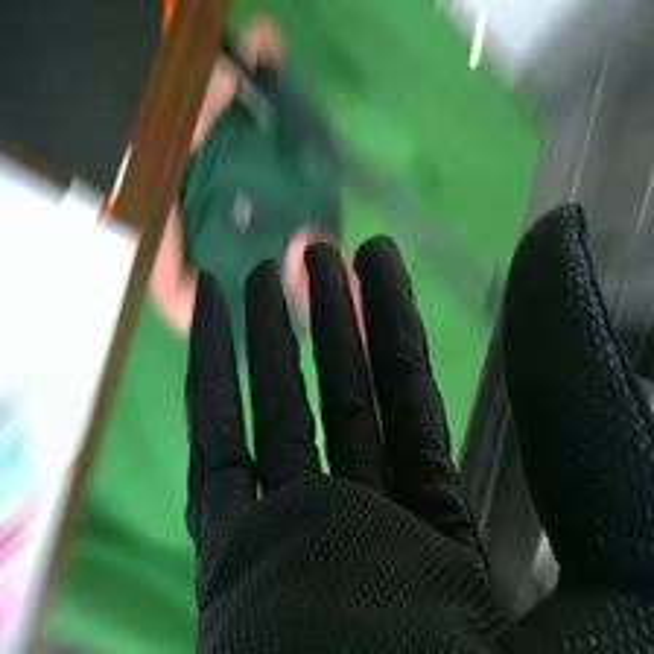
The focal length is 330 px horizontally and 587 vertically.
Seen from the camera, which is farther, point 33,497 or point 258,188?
point 258,188

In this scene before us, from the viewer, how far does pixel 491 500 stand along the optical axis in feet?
9.002

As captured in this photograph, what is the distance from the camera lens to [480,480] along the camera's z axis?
286.0 centimetres

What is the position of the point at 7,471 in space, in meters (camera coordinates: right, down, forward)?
(-0.258, 0.066, 0.262)

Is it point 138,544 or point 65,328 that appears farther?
point 138,544

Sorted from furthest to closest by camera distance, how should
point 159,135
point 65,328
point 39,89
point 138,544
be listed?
1. point 138,544
2. point 159,135
3. point 65,328
4. point 39,89

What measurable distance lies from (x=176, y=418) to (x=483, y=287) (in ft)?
4.380

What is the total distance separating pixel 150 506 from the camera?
1.335 m

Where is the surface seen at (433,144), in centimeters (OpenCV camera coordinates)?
(44.1, -43.3, 140.3)

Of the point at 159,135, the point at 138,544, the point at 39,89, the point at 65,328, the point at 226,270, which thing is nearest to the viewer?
the point at 39,89

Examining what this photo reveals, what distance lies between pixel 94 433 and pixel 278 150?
1.950ft

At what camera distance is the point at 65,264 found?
25.9 cm

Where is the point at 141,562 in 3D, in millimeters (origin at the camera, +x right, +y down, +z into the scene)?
(-760, 538, 1319)

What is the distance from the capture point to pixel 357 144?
4.522 feet

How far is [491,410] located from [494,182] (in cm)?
172.3

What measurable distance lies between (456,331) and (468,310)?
72 millimetres

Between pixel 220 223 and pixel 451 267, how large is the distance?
0.983 meters

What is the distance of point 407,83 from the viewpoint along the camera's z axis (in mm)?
1396

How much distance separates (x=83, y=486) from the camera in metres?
0.398

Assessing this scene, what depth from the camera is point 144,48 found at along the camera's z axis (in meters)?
0.276

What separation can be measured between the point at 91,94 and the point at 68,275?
0.287ft

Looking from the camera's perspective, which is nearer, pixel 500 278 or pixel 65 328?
pixel 65 328

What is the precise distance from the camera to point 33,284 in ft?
0.762
